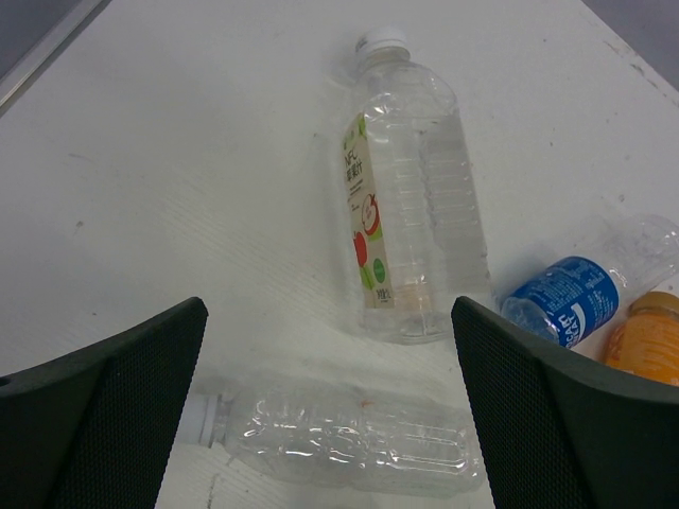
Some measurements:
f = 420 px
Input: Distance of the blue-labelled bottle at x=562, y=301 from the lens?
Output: 31.6 cm
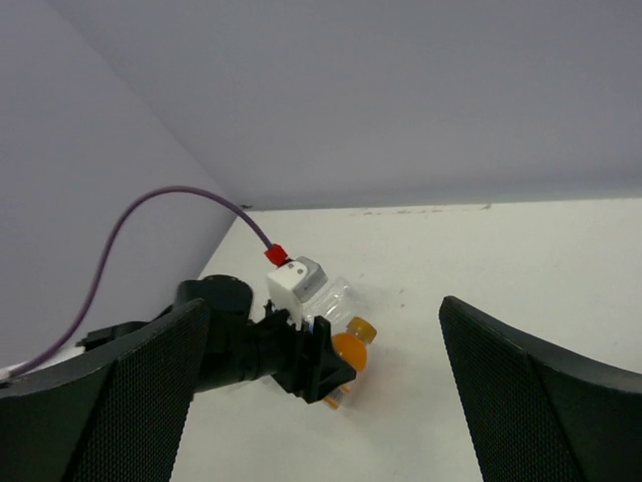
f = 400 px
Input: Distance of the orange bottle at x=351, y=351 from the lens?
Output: 51.7 cm
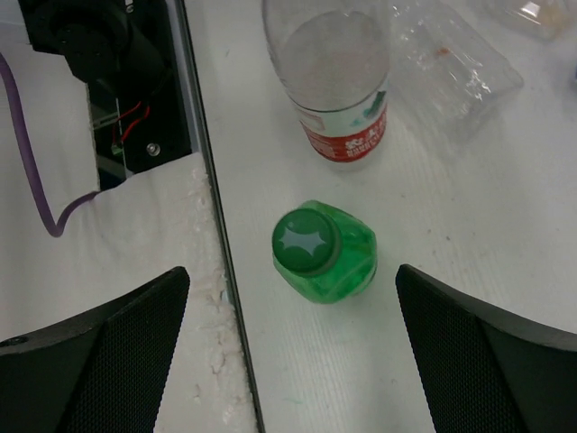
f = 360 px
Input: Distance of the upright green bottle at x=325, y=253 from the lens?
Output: 15.0 cm
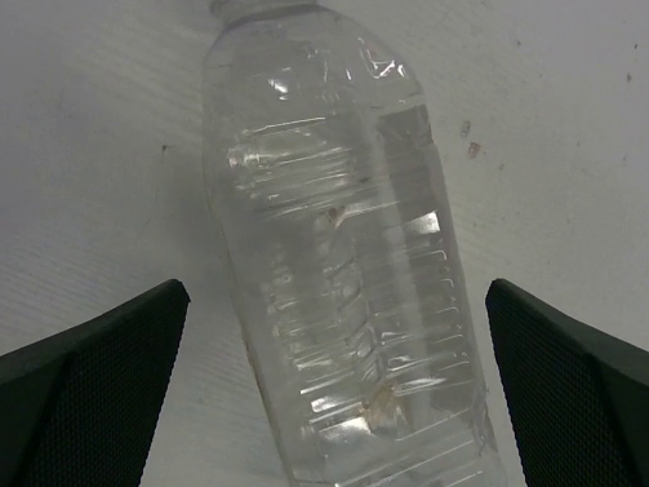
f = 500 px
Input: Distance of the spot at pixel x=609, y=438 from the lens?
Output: 8.1 cm
